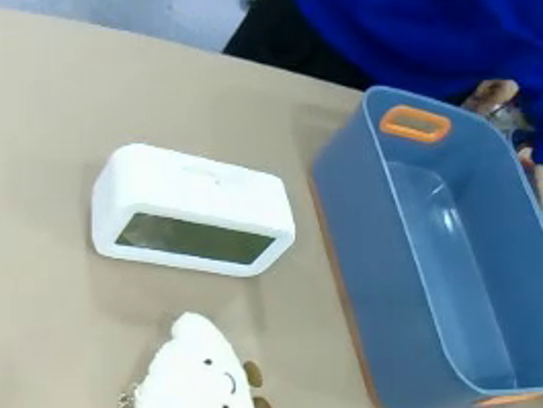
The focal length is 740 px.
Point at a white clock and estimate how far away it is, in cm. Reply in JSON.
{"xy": [166, 210], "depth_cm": 45.7}
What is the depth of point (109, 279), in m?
0.483
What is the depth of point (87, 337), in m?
0.454
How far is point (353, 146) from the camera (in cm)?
60.0
